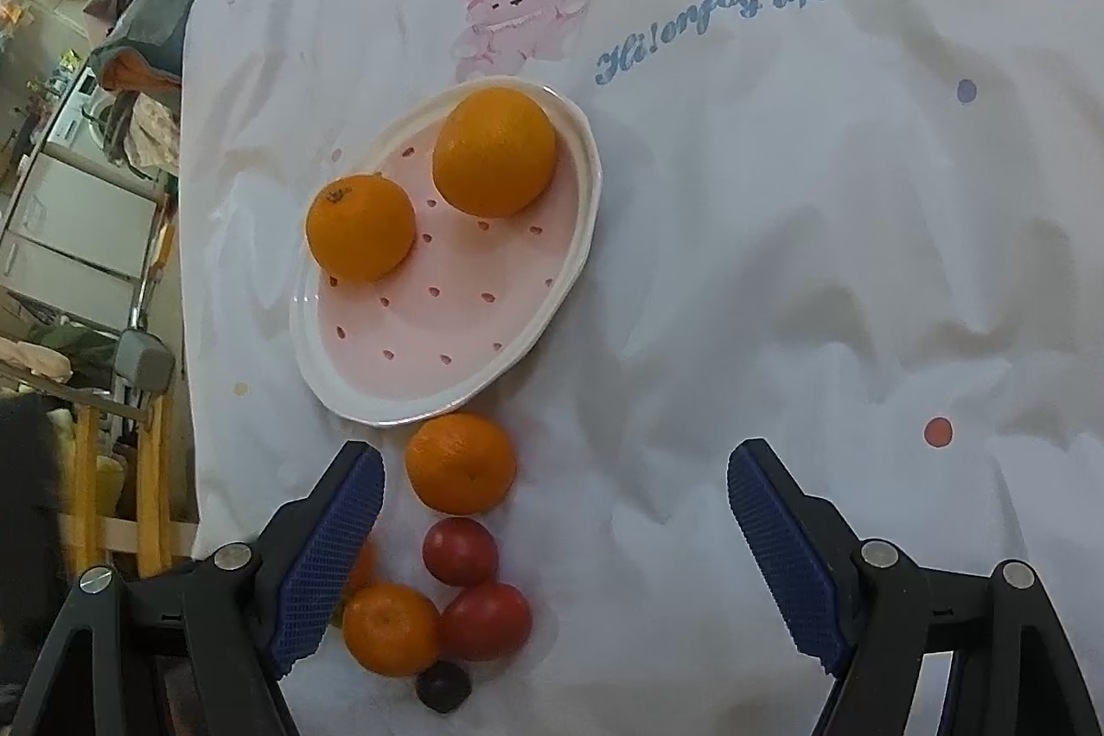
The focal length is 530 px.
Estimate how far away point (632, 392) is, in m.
0.196
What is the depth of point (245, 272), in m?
0.339
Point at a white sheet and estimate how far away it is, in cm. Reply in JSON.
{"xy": [843, 249], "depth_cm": 16.7}
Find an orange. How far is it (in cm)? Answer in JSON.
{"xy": [497, 144], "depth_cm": 22.4}
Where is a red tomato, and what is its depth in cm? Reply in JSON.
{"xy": [458, 549], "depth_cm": 19.5}
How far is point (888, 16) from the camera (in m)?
0.180
